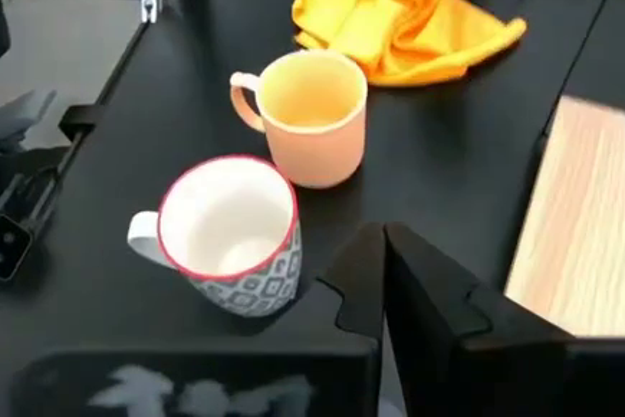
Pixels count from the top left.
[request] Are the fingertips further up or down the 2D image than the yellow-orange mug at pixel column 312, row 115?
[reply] down
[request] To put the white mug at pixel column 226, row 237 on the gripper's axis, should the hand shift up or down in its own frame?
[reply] down
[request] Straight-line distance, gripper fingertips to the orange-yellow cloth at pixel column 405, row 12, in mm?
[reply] 436 millimeters
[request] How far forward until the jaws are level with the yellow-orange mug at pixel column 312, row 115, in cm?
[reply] 30.6 centimeters
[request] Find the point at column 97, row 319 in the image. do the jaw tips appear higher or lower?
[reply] higher
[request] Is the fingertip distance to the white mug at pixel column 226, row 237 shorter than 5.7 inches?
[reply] no
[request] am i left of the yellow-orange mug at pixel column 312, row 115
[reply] no
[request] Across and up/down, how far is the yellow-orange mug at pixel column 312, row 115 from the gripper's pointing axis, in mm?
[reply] 31 millimeters left, then 52 millimeters down
